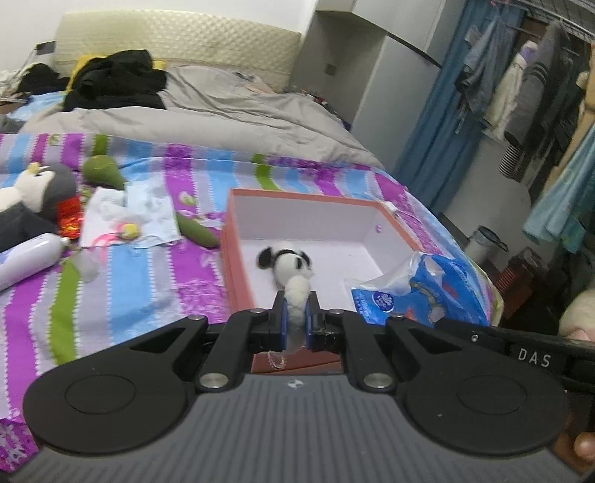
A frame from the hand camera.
| depth separation the small black-and-white plush toy at (x=288, y=266) to the point at (x=310, y=82) | 162cm |
| viewer distance to the point at (x=450, y=79) | 191cm |
| distant one of the light blue cloth at (x=130, y=216), the point at (x=140, y=356) | the light blue cloth at (x=130, y=216) |
| camera depth of the point at (x=115, y=208) | 48cm |
| depth of the point at (x=200, y=280) | 44cm |
| distance from the light blue cloth at (x=130, y=216) to the small black-and-white plush toy at (x=288, y=266) | 32cm |
| the point at (x=168, y=239) distance from lens | 48cm |
| the point at (x=168, y=239) → the point at (x=95, y=234) length | 15cm |
